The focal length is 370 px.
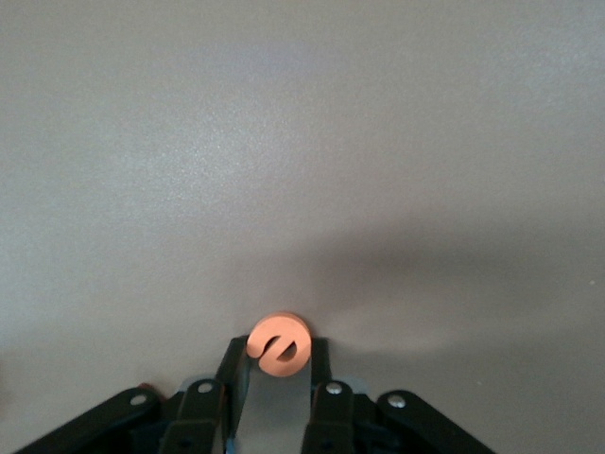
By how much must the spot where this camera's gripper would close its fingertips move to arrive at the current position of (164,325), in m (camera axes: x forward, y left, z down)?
(0.000, 0.053, -0.016)

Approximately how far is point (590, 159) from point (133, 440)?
0.19 meters

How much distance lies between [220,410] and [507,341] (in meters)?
0.12

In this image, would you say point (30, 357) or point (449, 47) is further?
point (30, 357)

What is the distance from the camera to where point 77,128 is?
0.16 metres

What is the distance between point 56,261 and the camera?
0.547ft

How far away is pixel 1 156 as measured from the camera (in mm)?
167

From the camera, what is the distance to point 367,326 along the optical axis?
157 mm

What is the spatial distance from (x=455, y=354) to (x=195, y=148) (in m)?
0.14

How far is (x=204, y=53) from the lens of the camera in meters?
0.16

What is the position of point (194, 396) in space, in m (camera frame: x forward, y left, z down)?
(0.114, 0.035, 0.053)

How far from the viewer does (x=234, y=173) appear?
6.24 inches

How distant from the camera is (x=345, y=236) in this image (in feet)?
0.51

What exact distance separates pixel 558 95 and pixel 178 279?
0.18 m

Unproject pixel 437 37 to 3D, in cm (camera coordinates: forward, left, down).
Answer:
(15.0, -5.5, -7.9)

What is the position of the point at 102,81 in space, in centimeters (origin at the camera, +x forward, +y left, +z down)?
(16.2, 9.0, -6.5)

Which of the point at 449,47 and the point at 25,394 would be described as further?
the point at 25,394

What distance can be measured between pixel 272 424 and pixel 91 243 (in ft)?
0.38

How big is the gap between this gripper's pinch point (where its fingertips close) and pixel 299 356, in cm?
1.9

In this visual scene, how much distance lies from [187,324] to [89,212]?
0.07m

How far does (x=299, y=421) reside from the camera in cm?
16.1

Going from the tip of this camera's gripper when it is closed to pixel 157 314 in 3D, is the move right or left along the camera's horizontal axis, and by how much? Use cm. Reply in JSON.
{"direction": "left", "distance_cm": 5.6}

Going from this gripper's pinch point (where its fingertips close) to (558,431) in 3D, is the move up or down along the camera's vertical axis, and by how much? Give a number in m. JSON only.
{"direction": "down", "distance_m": 0.026}

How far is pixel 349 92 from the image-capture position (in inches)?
6.04
